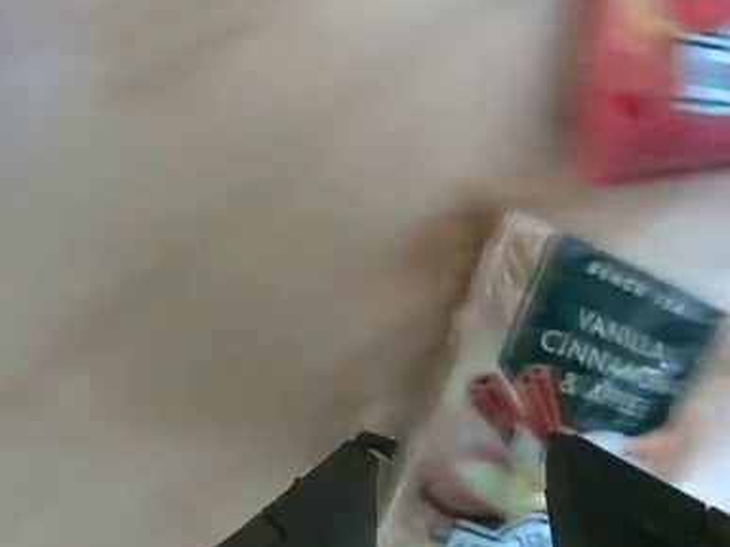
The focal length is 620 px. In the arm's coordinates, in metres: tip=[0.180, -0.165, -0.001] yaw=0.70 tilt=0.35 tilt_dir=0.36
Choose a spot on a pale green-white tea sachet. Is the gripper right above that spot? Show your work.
Pale green-white tea sachet: pixel (586, 414)
Going straight down, the gripper lands at: (453, 447)
Offset right in the picture ≈ 0.026 m
Offset up in the picture ≈ 0.002 m
Picture right, in the arm's axes = (cos(yaw), sin(yaw)) = (cos(0.70), sin(0.70)) = (0.765, 0.644)
Picture up, in the arm's axes = (-sin(yaw), cos(yaw)) = (-0.644, 0.765)
Move = offset right × picture right + offset up × picture up = 0.026 × (0.765, 0.644) + 0.002 × (-0.644, 0.765) = (0.019, 0.018) m
Target = tip + move = (0.180, -0.165) + (0.019, 0.018) = (0.199, -0.147) m
Length of the move = √(0.019² + 0.018²) = 0.026 m
Lined up (within 0.02 m)? 0.026 ≥ 0.02, so no
